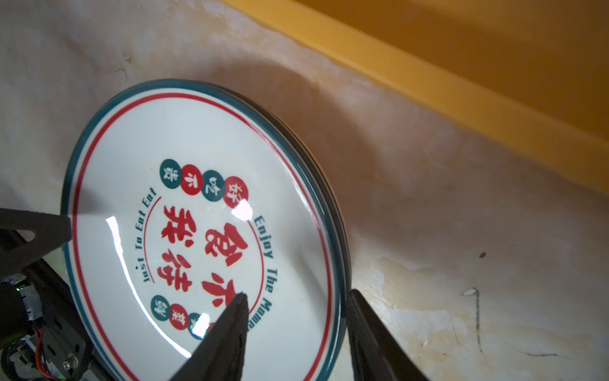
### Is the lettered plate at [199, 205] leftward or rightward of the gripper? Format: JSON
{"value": "left"}

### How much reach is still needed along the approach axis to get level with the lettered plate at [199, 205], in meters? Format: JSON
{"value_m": 0.054}

